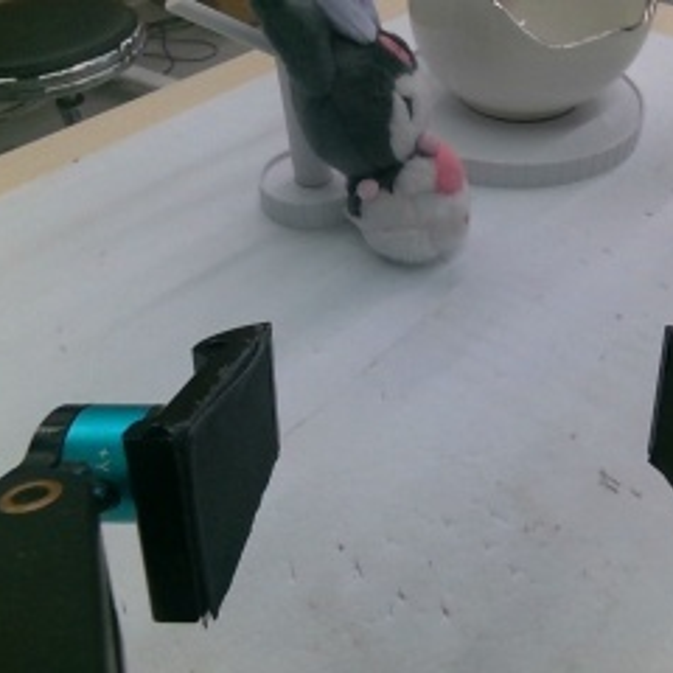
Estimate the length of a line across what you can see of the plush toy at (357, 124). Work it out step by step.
Physical size ≈ 5.2 cm
Edge pixels: (311, 145), (427, 94)
Size in the image = sqrt((427 - 311)^2 + (145 - 94)^2) = 127 px
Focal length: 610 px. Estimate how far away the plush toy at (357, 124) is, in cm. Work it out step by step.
Depth = focal length * physical size / size in the image = 610 * 5.2 / 127 = 25.0 cm
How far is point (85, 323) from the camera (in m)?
0.27
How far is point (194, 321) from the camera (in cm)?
26.8
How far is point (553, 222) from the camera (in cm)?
31.3
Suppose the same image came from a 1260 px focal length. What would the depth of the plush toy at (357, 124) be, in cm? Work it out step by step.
Depth = focal length * physical size / size in the image = 1260 * 5.2 / 127 = 51.6 cm
